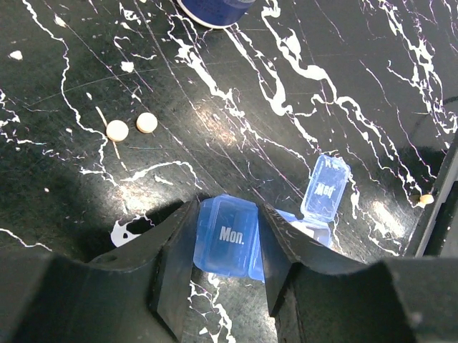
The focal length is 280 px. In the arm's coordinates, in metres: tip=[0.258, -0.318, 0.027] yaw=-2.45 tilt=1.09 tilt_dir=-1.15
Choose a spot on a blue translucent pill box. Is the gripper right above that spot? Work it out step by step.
Blue translucent pill box: at (227, 249)
Spot straight below the gripper: (226, 210)
Gap right in the picture ≈ -0.001 m
Gap up in the picture ≈ -0.020 m
Picture right, in the arm's axes = (cos(yaw), sin(yaw)) = (cos(-2.45), sin(-2.45)) = (-0.770, -0.638)
Picture up, in the arm's axes = (-sin(yaw), cos(yaw)) = (0.638, -0.770)
Move = gap right × picture right + gap up × picture up = -0.001 × (-0.770, -0.638) + (-0.020) × (0.638, -0.770) = (-0.012, 0.016) m
Target = tip + move = (0.258, -0.318) + (-0.012, 0.016) = (0.246, -0.302) m
Length of the move = √((-0.012)² + 0.016²) = 0.02000 m
Lined up (within 0.02 m)? 0.02000 ≥ 0.02, so no
